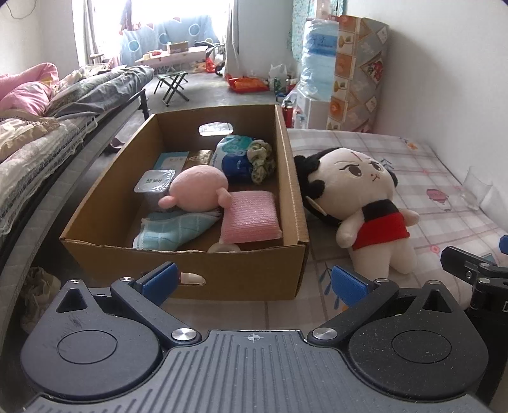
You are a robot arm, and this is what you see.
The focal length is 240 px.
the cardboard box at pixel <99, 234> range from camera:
27.9 cm
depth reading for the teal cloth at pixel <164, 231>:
31.5 cm
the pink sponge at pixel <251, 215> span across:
7.5 cm
